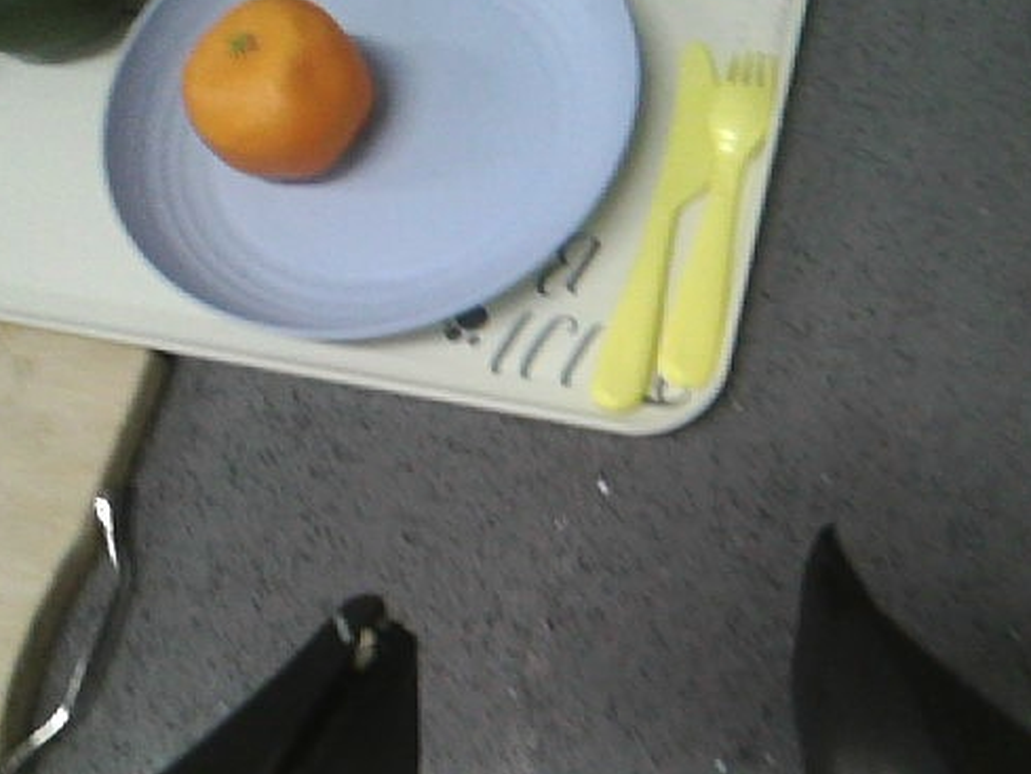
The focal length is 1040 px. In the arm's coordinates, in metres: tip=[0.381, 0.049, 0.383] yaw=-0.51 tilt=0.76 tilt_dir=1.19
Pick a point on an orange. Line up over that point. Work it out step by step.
Orange: pixel (277, 83)
Spot straight below the gripper: (695, 765)
Offset right in the picture ≈ -0.144 m
Offset up in the picture ≈ 0.245 m
Picture right, in the arm's axes = (cos(yaw), sin(yaw)) = (cos(-0.51), sin(-0.51)) = (0.873, -0.488)
Picture up, in the arm's axes = (-sin(yaw), cos(yaw)) = (0.488, 0.873)
Move = offset right × picture right + offset up × picture up = -0.144 × (0.873, -0.488) + 0.245 × (0.488, 0.873) = (-0.006, 0.284) m
Goal = tip + move = (0.381, 0.049) + (-0.006, 0.284) = (0.375, 0.333) m
Length of the move = √((-0.006)² + 0.284²) = 0.284 m
Lined up already (within 0.02 m)? 0.284 ≥ 0.02, so no
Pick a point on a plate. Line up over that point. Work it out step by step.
Plate: pixel (492, 24)
Spot straight below the gripper: (695, 765)
Offset right in the picture ≈ -0.074 m
Offset up in the picture ≈ 0.316 m
Picture right, in the arm's axes = (cos(yaw), sin(yaw)) = (cos(-0.51), sin(-0.51)) = (0.873, -0.488)
Picture up, in the arm's axes = (-sin(yaw), cos(yaw)) = (0.488, 0.873)
Move = offset right × picture right + offset up × picture up = -0.074 × (0.873, -0.488) + 0.316 × (0.488, 0.873) = (0.090, 0.312) m
Goal = tip + move = (0.381, 0.049) + (0.090, 0.312) = (0.471, 0.361) m
Length of the move = √(0.090² + 0.312²) = 0.325 m
Lined up already (within 0.02 m)? 0.325 ≥ 0.02, so no
